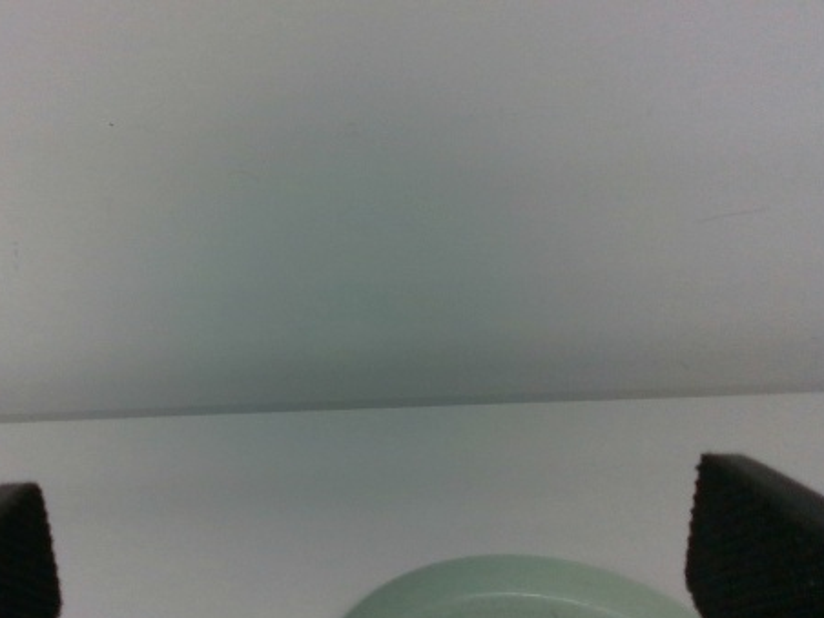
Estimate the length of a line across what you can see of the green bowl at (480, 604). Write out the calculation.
True span ≈ 15.7 cm
Edges: (356, 606), (682, 606)
Span in the image = 682 - 356 = 326 px
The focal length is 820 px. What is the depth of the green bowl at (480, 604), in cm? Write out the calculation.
Distance = focal length · true span / span in the image = 820 · 15.7 / 326 = 39.5 cm
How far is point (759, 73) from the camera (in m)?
0.599
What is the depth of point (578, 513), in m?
0.489
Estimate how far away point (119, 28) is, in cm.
57.4
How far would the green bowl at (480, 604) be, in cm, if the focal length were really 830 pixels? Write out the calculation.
Distance = focal length · true span / span in the image = 830 · 15.7 / 326 = 40.0 cm
